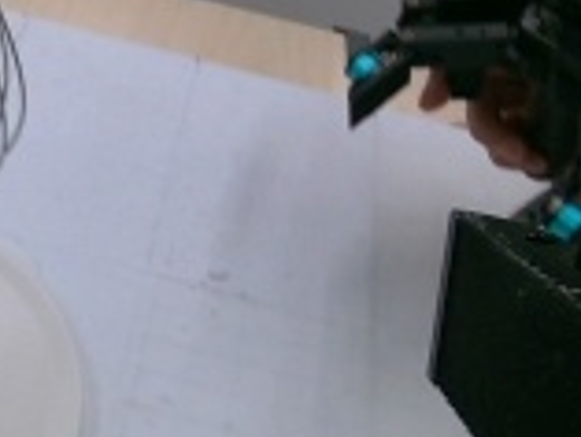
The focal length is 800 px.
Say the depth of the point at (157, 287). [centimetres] 42.1 centimetres
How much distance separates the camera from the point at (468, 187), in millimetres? 549 millimetres
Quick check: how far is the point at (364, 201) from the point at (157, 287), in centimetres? 15.1 centimetres
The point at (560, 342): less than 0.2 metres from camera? yes
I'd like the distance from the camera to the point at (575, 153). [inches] 14.7 inches
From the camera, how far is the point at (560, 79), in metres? 0.389 metres
